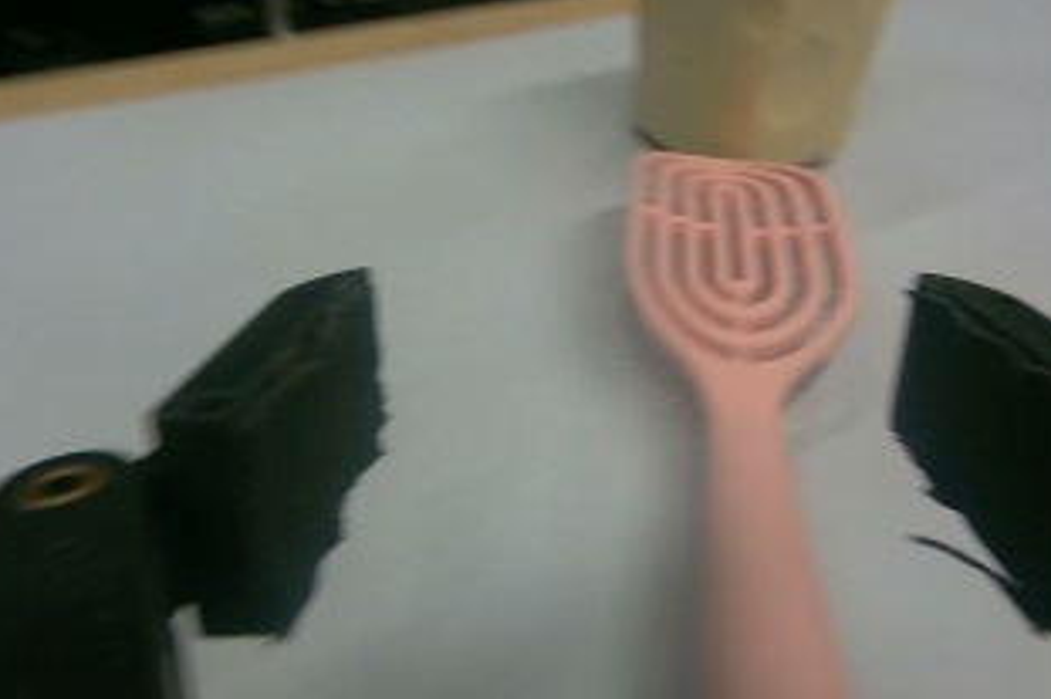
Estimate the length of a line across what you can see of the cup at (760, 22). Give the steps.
Real size ≈ 9.6 cm
Edge pixels: (643, 17), (880, 28)
Size in the image = sqrt((880 - 643)^2 + (28 - 17)^2) = 237 px
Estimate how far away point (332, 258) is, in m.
0.28
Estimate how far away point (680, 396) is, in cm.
23.5
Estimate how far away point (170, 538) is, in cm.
6.7
